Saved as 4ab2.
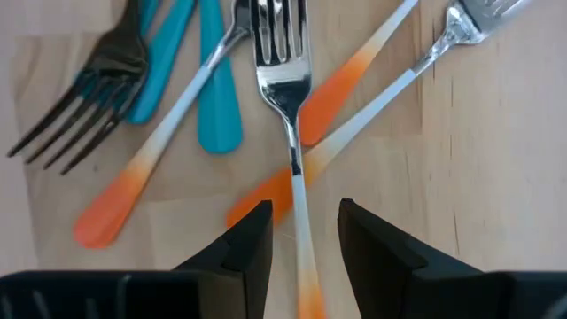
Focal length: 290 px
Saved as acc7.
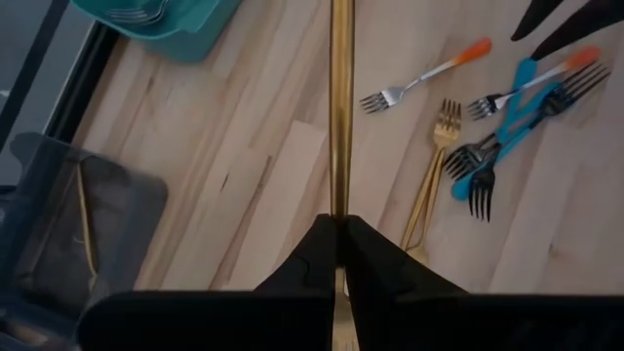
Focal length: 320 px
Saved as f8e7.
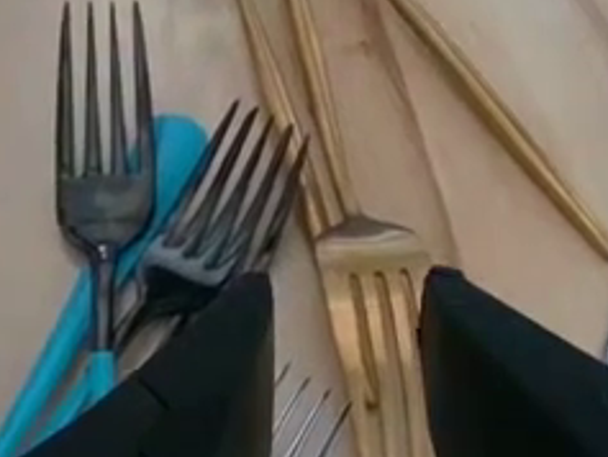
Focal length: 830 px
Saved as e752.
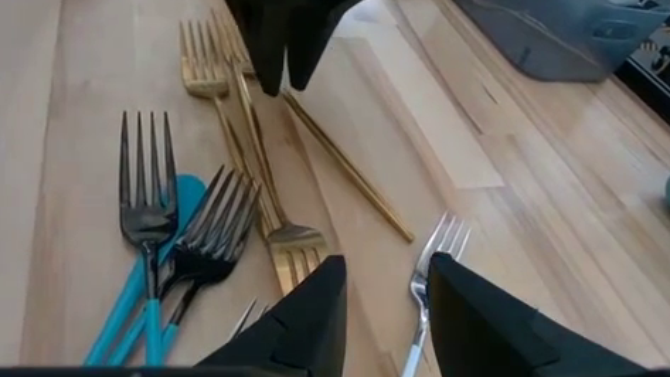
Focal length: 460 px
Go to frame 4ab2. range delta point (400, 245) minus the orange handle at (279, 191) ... -6.3 centimeters
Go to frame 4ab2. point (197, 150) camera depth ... 13.1 centimeters
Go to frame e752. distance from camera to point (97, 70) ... 28.6 centimeters
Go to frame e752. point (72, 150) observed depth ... 23.9 centimeters
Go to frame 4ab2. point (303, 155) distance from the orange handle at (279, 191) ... 2.0 centimeters
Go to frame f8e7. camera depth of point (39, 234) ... 21.1 centimeters
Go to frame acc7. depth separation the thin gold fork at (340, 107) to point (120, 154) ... 28.4 centimeters
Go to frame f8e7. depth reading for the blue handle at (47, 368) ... 18.6 centimeters
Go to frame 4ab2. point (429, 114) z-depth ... 13.7 centimeters
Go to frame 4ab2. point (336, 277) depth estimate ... 13.7 centimeters
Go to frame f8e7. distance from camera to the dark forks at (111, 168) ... 22.1 centimeters
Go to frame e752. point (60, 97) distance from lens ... 26.3 centimeters
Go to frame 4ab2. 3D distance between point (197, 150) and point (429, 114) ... 11.1 centimeters
